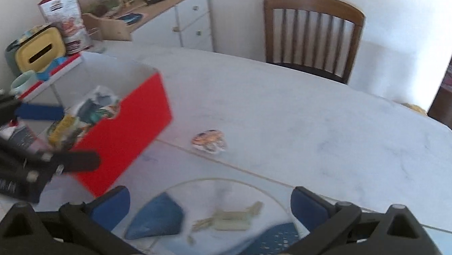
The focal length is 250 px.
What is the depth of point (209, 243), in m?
0.306
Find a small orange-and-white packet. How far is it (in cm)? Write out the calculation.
Location: (209, 139)
Opposite edges: (193, 146), (224, 138)
Size in pixels = √((224 - 193)² + (146 - 138)²) = 32 px
Physical size ≈ 5.1 cm
Depth = focal length × physical size / size in pixels = 250 × 5.1 / 32 = 39.8 cm
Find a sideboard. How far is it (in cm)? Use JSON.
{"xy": [170, 15], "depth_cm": 96.5}
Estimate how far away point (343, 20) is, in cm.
90.5
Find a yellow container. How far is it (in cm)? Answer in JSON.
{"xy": [39, 53], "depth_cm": 64.3}
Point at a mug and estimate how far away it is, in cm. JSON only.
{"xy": [22, 82], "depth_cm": 57.9}
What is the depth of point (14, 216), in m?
0.064
